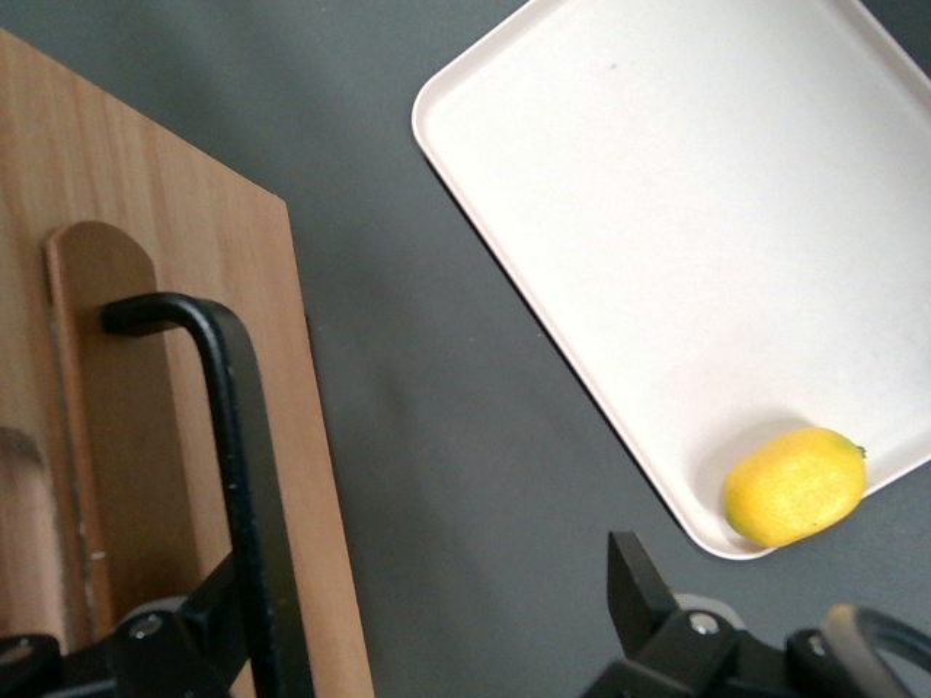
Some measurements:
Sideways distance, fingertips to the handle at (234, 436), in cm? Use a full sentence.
With respect to the gripper tips, the lateral displacement of the handle at (234, 436) is 4 centimeters left.
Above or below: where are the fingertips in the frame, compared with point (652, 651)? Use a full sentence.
The fingertips appear above point (652, 651) in the frame.
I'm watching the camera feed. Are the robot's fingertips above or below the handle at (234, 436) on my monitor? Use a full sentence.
In the 2D image, the robot's fingertips are below the handle at (234, 436).
